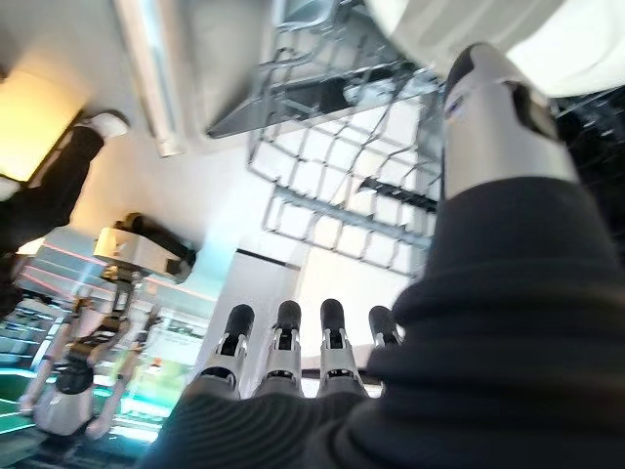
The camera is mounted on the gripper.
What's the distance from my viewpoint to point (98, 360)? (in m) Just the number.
2.093
